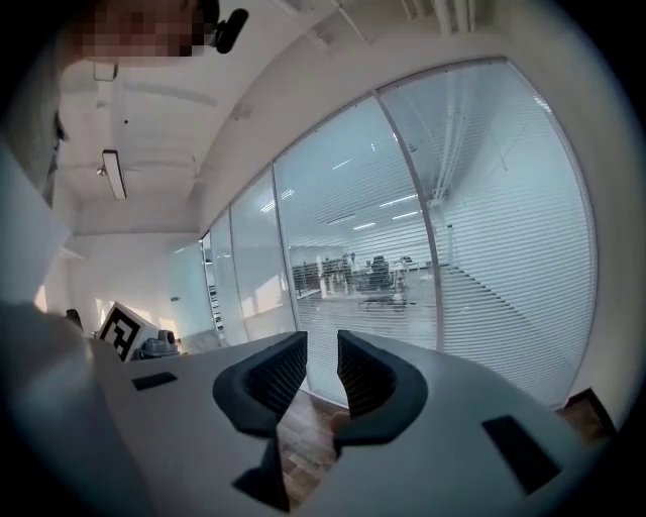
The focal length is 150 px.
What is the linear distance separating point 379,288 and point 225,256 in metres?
2.23

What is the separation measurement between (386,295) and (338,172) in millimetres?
875

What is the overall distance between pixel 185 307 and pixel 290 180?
352.6cm

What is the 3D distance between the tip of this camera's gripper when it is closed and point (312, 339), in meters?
1.27

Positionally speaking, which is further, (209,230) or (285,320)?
(209,230)

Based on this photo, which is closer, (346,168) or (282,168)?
(346,168)

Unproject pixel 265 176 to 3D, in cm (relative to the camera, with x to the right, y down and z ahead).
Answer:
(-58.1, -87.2, 144.1)

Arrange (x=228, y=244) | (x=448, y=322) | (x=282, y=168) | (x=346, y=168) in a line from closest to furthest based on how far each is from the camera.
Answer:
(x=448, y=322)
(x=346, y=168)
(x=282, y=168)
(x=228, y=244)

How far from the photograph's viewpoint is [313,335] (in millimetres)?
1190

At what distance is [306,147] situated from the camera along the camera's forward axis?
1.12 meters

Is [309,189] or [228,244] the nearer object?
[309,189]

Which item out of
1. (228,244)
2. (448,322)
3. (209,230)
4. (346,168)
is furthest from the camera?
(209,230)

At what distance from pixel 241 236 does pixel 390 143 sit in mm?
1800

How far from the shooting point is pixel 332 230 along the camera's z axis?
3.400 feet

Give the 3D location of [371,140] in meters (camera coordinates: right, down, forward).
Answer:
(0.331, -0.766, 0.816)

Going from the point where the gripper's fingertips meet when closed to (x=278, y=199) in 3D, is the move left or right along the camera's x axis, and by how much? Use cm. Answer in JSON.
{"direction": "left", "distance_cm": 39.5}

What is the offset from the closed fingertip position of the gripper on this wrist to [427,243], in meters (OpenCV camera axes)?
(0.565, -0.130, 0.592)

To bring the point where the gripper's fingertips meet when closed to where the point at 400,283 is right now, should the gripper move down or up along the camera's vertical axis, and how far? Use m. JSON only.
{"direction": "down", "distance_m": 0.087}

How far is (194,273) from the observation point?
9.538ft

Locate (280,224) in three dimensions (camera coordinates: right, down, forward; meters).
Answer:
(-0.371, -0.309, 1.336)

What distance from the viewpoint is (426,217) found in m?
0.68

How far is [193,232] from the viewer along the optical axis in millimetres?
2985

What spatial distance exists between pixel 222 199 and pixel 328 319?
239.5 cm

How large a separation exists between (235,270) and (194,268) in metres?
2.03

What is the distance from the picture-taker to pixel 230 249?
6.559ft

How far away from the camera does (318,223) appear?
1.10m

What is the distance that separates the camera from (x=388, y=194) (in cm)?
80.4
